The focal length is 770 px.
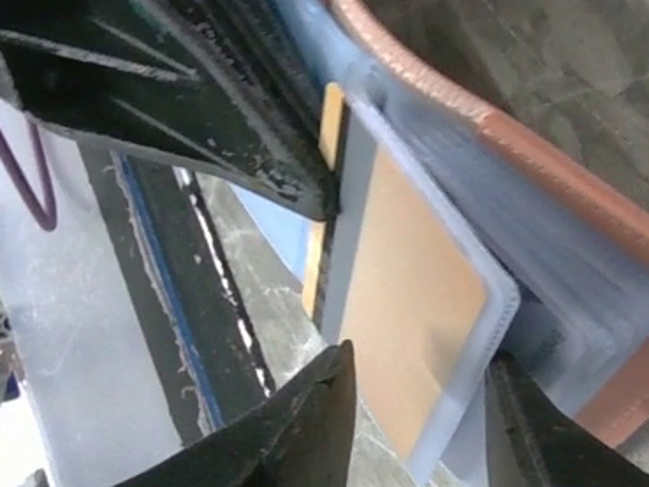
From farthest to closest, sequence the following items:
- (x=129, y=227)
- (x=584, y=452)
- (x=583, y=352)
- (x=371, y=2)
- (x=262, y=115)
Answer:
(x=129, y=227) > (x=371, y=2) > (x=262, y=115) > (x=583, y=352) > (x=584, y=452)

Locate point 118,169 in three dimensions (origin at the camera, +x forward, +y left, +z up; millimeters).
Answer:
(426, 106, 38)

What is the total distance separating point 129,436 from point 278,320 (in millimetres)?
247

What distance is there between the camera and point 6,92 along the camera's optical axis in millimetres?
193

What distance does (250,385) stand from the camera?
0.345 metres

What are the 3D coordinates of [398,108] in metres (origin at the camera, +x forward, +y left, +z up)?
(0.146, -0.014, 0.026)

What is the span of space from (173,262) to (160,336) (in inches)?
1.81

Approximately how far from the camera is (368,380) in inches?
7.42

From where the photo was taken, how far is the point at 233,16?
161 mm

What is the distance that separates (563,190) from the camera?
0.440ft

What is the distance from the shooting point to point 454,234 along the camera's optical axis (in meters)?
0.133

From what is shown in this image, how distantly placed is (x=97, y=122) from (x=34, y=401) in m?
0.653

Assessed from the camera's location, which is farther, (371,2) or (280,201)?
(371,2)

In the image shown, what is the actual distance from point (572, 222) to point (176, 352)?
0.302 m

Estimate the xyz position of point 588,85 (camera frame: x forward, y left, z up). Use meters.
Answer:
(0.164, -0.059, 0.035)

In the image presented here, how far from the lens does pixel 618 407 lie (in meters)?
0.141

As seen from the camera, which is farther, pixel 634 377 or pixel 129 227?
pixel 129 227

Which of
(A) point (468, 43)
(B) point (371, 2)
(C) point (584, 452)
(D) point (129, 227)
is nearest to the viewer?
(C) point (584, 452)

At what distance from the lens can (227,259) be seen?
34.3 cm

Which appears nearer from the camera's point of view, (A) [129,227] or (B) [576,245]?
(B) [576,245]

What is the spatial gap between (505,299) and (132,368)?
0.386 meters

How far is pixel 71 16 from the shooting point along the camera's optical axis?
0.590ft

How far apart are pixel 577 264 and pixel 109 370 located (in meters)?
0.439
